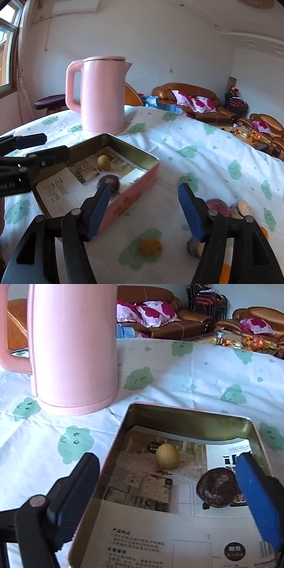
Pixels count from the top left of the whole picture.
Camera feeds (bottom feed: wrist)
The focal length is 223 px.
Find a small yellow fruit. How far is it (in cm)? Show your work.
Position in the image: (167, 456)
Endpoints: (155, 457), (179, 455)
Apparent span = sqrt((179 - 155)^2 + (457 - 455)^2) = 24 px
True span ≈ 2.4 cm
Distance from the camera = focal length * true span / apparent span = 223 * 2.4 / 24 = 22.3 cm
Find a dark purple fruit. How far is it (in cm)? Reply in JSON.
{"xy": [217, 488], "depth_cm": 18.6}
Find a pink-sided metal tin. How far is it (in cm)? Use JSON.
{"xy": [194, 419], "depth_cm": 26.1}
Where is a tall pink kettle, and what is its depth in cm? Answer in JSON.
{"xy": [74, 327], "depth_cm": 25.1}
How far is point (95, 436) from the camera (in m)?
0.262
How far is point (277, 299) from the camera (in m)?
3.540
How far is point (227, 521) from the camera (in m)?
0.175
